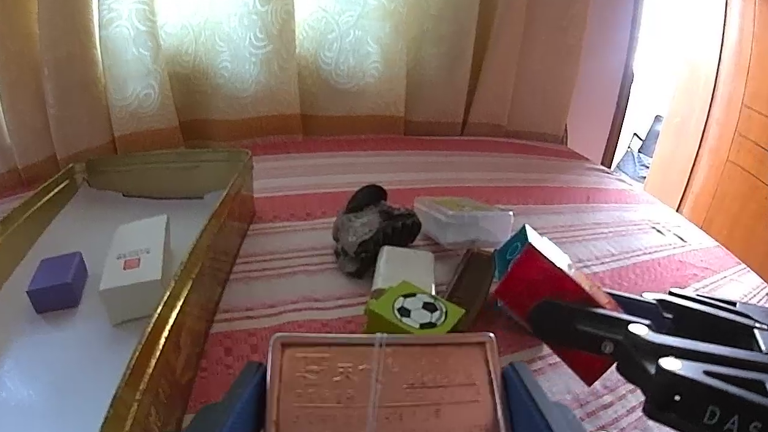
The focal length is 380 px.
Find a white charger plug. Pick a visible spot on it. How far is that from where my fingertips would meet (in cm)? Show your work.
Where the fingertips would meet: pixel (384, 366), depth ≈ 13.1 cm
White charger plug: pixel (403, 268), depth ≈ 22.6 cm
Ahead = object depth − fingertip depth = 22.6 − 13.1 = 9.5 cm
Right of the fingertips ≈ 1.2 cm
Down from the fingertips ≈ -3.5 cm
Total distance = √(ahead² + right² + down²) = √(9.5² + 1.2² + (-3.5)²) = 10.2 cm
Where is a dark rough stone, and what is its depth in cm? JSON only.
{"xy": [375, 233], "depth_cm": 24.4}
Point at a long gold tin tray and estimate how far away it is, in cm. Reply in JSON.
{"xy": [194, 291], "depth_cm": 16.6}
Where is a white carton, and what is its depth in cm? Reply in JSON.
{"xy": [136, 268], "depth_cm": 18.0}
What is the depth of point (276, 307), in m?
0.216
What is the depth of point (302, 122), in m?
0.482
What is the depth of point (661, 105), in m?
2.959
